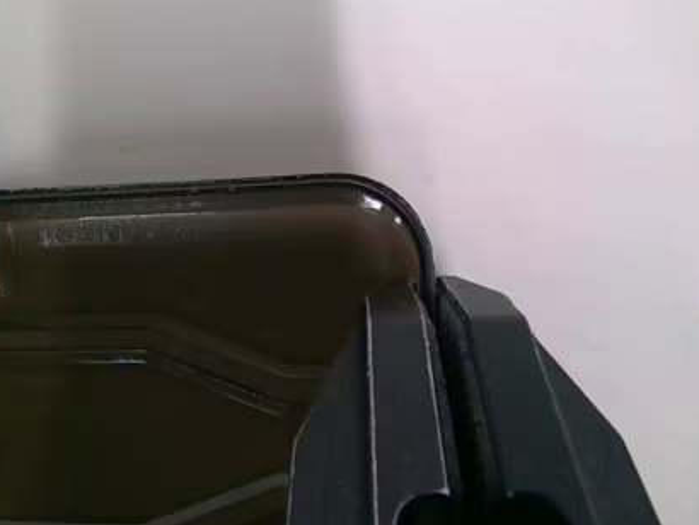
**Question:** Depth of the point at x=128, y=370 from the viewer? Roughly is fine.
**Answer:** around 4 inches

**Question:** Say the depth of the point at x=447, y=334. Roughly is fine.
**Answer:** around 3 inches

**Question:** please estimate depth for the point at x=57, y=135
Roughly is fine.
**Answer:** around 5 inches

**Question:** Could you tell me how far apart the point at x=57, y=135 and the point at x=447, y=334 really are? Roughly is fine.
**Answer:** around 3 inches

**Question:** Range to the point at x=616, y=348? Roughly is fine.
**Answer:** around 4 inches

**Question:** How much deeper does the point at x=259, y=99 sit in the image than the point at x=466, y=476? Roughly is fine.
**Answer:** around 2 inches

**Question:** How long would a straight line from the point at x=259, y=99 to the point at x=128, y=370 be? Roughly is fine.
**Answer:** around 2 inches

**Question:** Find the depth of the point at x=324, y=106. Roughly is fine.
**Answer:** around 5 inches

